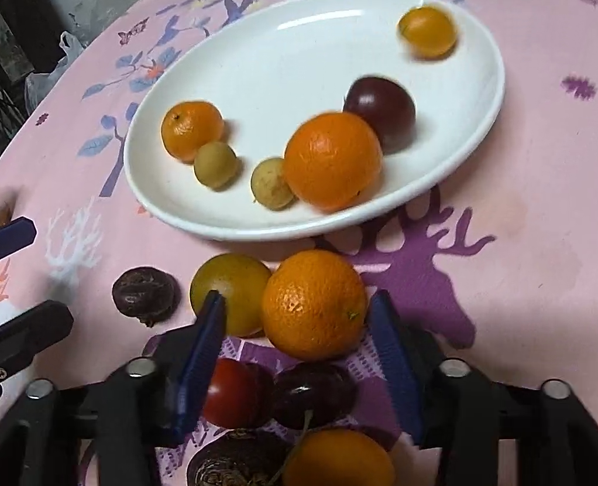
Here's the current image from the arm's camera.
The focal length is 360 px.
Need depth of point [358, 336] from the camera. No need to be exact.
about 5 inches
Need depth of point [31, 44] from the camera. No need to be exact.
about 41 inches
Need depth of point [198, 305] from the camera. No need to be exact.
about 6 inches
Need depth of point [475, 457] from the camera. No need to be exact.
about 2 inches
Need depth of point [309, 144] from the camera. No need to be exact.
about 6 inches
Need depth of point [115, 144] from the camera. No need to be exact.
about 11 inches
